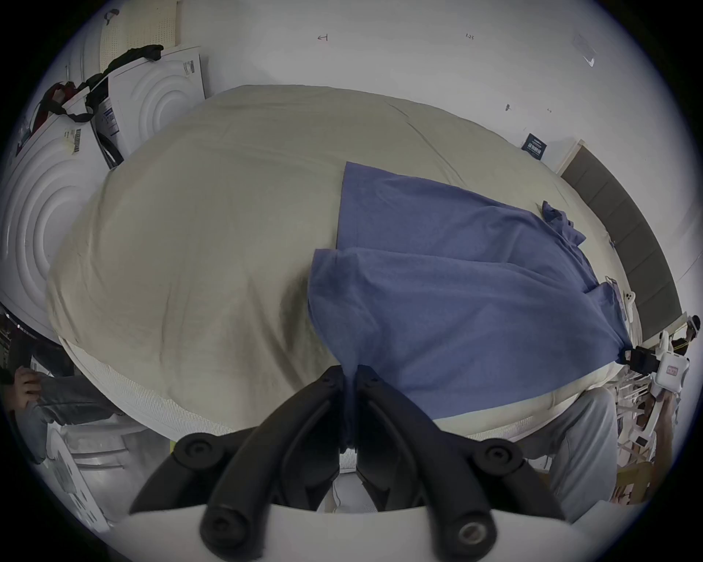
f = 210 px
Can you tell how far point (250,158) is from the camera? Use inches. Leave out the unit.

10.3

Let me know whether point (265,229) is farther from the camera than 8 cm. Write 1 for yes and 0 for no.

1

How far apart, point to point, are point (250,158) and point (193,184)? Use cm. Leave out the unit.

9.8

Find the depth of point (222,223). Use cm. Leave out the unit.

19.7

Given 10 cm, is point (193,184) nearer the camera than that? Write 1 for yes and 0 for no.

0

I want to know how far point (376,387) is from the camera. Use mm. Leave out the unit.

82

